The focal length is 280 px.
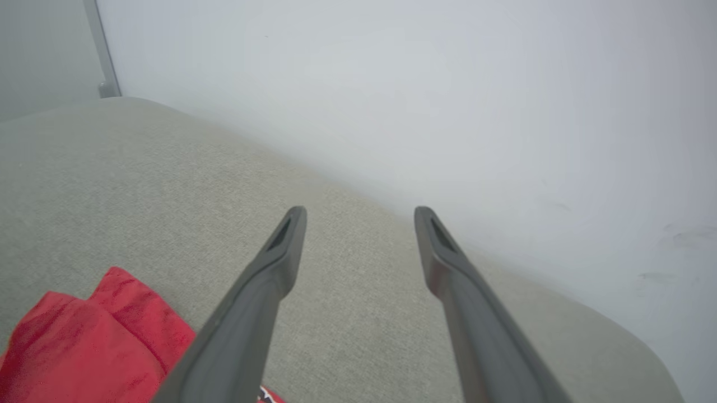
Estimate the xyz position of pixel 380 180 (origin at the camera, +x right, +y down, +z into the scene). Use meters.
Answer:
(0.052, -0.042, 0.615)

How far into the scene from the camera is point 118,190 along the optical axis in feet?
1.148

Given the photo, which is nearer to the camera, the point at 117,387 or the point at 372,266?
the point at 117,387

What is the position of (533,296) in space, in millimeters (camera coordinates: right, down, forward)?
(251, 139, 387)

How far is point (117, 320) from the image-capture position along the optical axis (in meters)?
0.208

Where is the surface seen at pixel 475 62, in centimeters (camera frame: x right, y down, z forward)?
(19.0, -21.9, 43.7)

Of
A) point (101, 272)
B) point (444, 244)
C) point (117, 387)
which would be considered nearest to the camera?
point (444, 244)

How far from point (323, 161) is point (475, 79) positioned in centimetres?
35.9

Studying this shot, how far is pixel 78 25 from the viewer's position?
29.34 inches

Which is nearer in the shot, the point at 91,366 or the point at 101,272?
the point at 91,366

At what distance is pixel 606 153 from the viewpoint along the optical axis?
16.48 inches

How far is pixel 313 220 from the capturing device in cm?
39.3

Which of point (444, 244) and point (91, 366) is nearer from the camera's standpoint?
point (444, 244)

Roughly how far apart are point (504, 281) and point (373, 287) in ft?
0.680

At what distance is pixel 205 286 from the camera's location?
281 mm

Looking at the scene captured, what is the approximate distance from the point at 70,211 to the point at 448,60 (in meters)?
0.563

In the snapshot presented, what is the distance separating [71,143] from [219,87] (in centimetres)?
35.5

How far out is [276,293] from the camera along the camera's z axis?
79mm

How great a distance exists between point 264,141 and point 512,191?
57.2 cm

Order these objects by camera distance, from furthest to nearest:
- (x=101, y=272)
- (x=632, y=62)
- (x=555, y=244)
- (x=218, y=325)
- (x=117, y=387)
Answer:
(x=555, y=244) → (x=632, y=62) → (x=101, y=272) → (x=117, y=387) → (x=218, y=325)

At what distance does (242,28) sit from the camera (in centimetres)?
57.9

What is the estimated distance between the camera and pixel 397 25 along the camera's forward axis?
0.458 metres

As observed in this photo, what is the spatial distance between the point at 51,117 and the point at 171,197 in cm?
32.0
